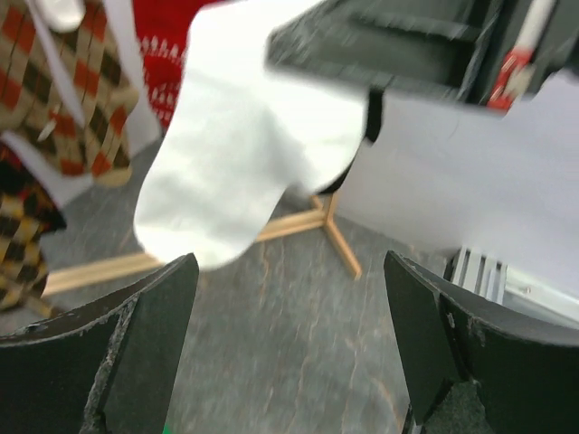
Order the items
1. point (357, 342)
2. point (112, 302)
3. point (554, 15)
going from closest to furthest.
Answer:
point (112, 302), point (554, 15), point (357, 342)

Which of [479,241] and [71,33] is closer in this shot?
[71,33]

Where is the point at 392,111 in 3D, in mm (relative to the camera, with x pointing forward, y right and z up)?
(588, 162, 178)

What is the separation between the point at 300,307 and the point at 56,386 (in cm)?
53.9

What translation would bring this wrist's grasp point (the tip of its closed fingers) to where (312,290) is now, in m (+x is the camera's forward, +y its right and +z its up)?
(0.461, 0.032, -0.106)

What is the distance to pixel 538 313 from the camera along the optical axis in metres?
0.62

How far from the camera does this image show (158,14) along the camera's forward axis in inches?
17.88

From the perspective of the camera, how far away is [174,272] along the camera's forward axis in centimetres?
12.1

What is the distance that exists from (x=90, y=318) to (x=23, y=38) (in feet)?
1.57

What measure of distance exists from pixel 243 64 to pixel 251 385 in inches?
17.95

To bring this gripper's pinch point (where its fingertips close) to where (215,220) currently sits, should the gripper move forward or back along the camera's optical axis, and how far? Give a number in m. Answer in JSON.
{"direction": "forward", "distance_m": 0.068}

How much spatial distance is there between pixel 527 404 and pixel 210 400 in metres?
0.50

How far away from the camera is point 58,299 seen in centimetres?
55.5

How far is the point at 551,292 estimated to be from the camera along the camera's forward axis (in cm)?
64.5

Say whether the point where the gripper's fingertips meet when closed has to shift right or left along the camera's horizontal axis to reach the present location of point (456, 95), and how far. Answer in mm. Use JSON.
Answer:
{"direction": "right", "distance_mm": 64}

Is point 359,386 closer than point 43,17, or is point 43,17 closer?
point 43,17

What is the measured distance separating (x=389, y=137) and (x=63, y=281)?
0.58m

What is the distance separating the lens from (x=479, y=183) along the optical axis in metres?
0.60

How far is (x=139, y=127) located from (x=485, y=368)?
86.3 centimetres

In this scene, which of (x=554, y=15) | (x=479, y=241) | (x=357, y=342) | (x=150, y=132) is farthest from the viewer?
(x=150, y=132)

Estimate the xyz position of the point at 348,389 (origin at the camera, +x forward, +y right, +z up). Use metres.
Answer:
(0.506, 0.078, -0.246)

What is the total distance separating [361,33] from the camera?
5.63 inches

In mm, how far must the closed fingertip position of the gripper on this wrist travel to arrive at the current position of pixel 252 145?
70

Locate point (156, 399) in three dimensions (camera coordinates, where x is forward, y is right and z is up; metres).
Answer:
(0.105, -0.041, -0.054)

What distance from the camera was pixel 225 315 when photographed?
0.56 metres

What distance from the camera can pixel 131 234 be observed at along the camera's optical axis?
0.65 metres

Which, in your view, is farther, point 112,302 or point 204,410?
point 204,410
